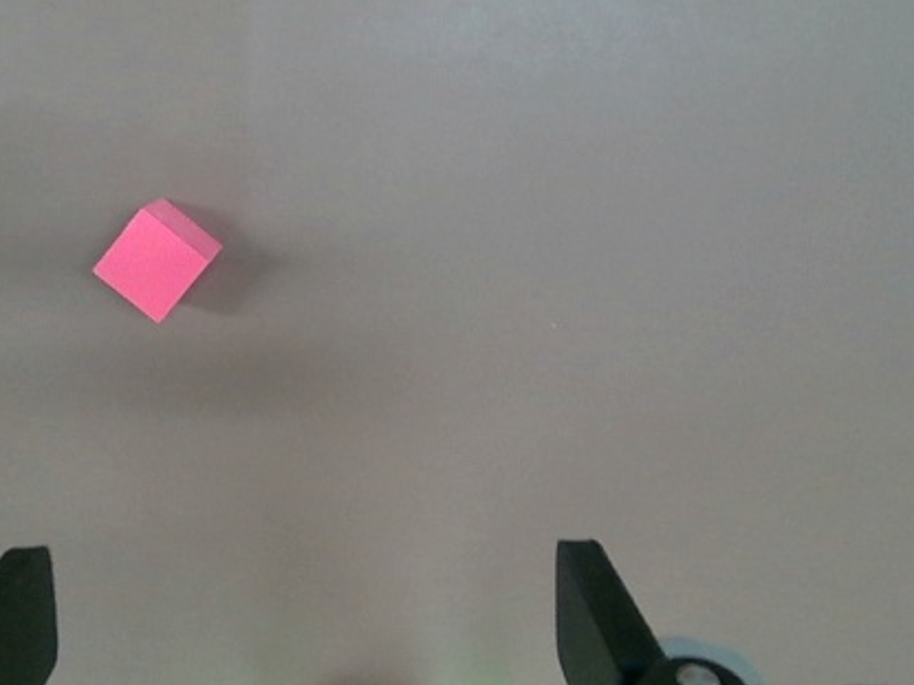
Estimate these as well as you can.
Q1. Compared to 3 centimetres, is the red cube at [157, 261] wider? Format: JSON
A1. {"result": true}

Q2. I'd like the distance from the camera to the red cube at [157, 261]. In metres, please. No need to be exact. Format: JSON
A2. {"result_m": 0.60}

